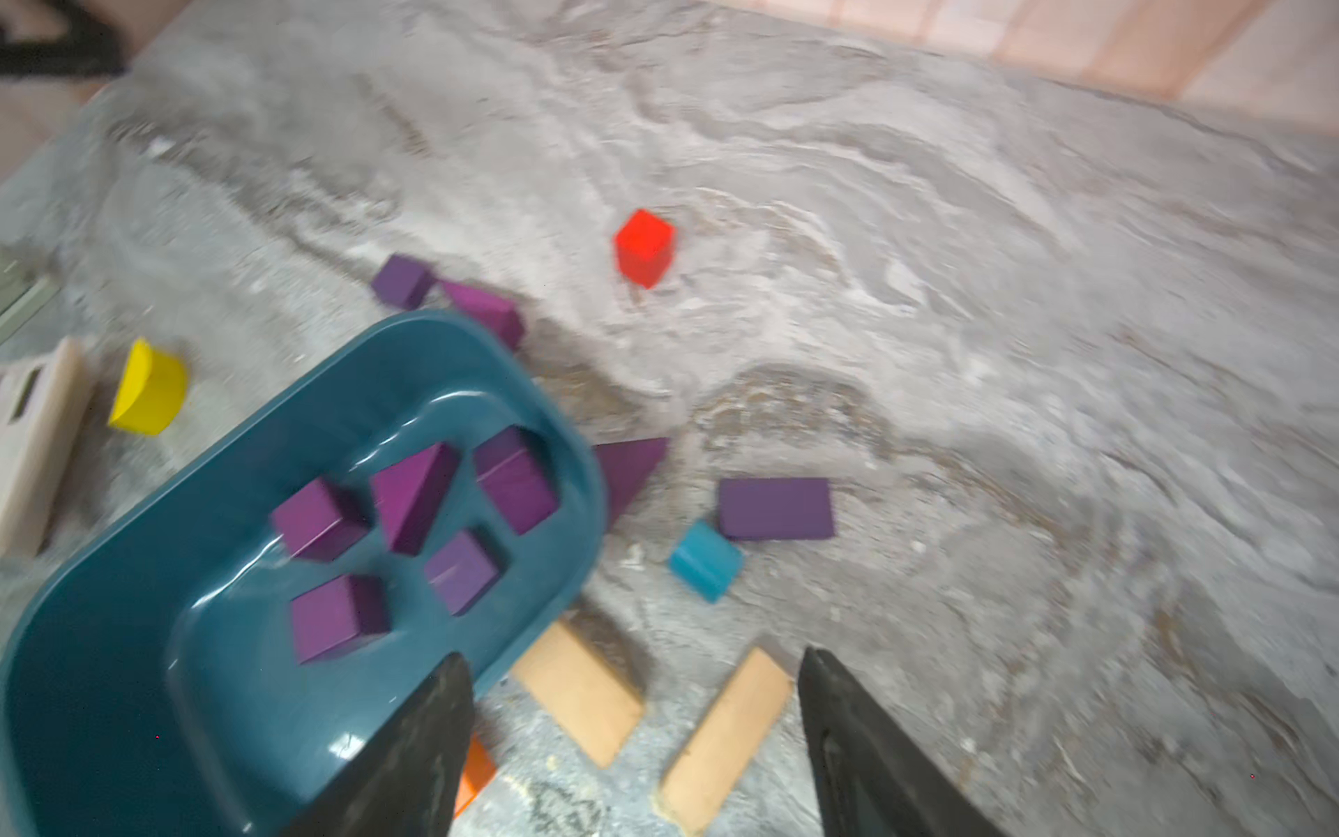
(1) When the wrist drifts left in the image from above the purple brick at (769, 510), is it going toward or away from the purple cube at (341, 617)?
Solution: toward
(2) If my eyes are on the purple cube at (341, 617) and I'm where the camera is, should I glance right or left to spot the purple brick at (769, 510)?
Solution: right
